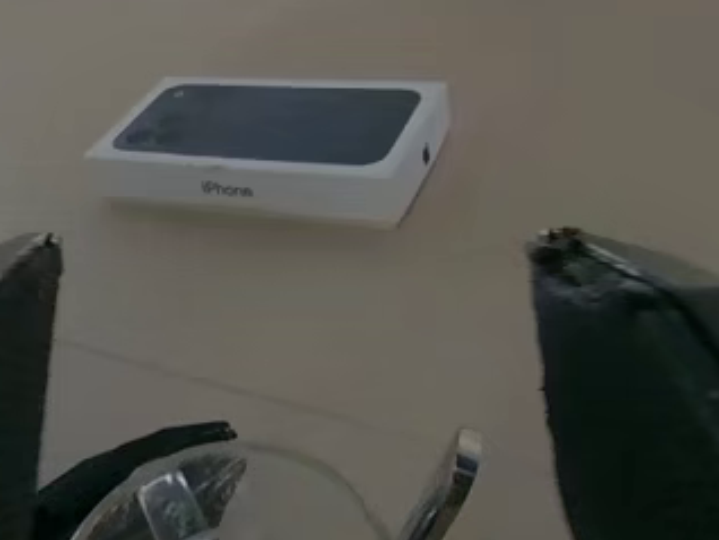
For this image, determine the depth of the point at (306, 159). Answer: 433 millimetres
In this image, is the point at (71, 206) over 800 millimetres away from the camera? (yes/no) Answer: no
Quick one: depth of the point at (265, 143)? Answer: 451 millimetres
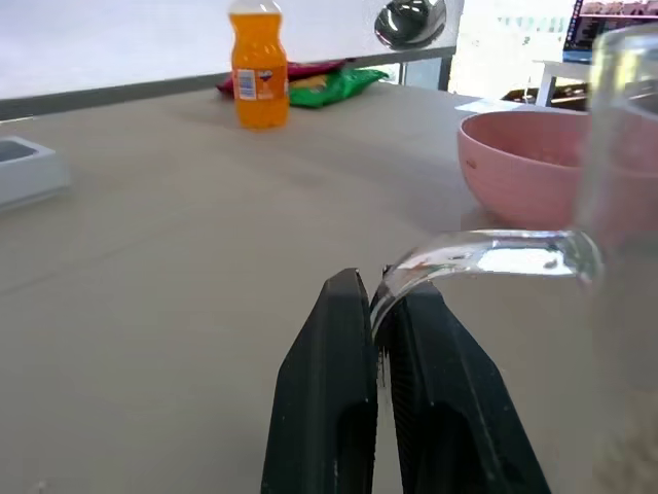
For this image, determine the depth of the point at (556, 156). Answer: 291 millimetres
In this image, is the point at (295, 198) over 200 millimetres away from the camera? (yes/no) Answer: yes
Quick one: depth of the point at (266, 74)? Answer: 431 millimetres
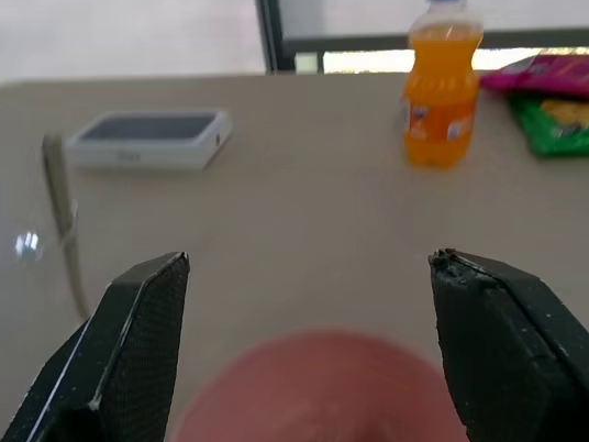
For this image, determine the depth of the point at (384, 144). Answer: 457 millimetres
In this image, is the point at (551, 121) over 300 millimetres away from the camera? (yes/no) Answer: yes
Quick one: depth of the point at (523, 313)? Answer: 70 millimetres
